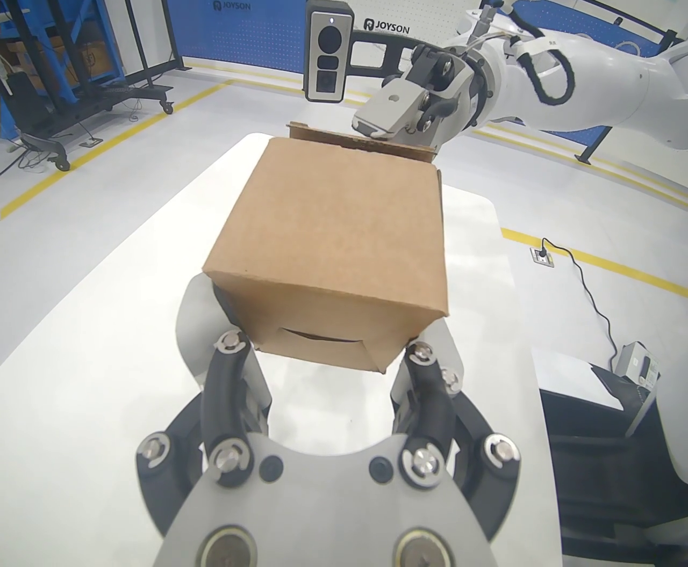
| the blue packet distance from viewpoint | Not visible. |
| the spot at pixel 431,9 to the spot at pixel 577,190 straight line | 1.884 m. |
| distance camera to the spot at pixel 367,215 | 0.100 m. |
